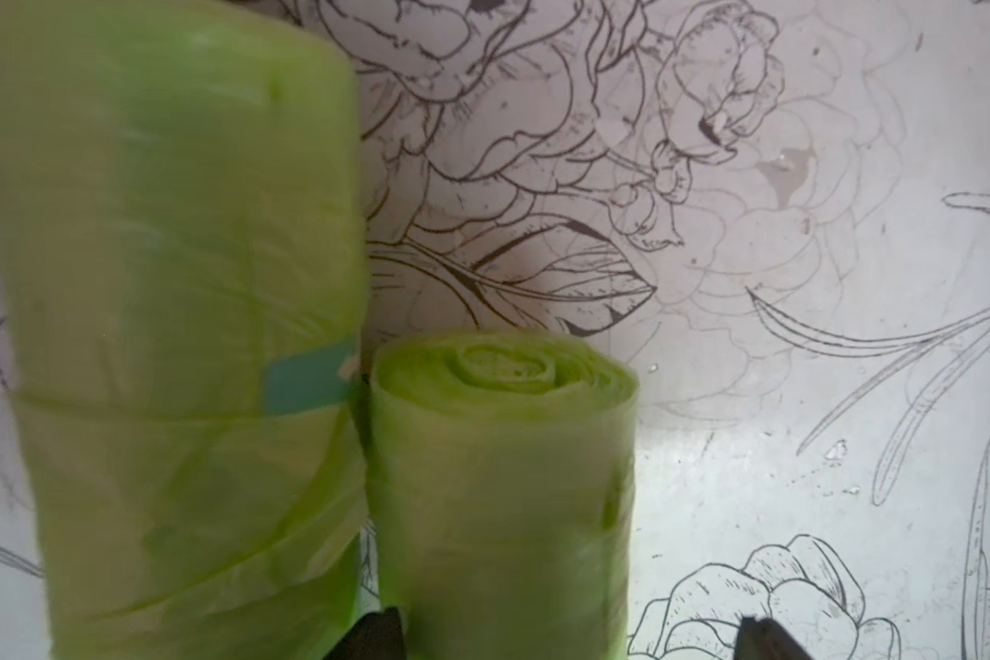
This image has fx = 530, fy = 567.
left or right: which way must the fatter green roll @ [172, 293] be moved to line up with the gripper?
Right
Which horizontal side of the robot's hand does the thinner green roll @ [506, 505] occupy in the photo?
Left
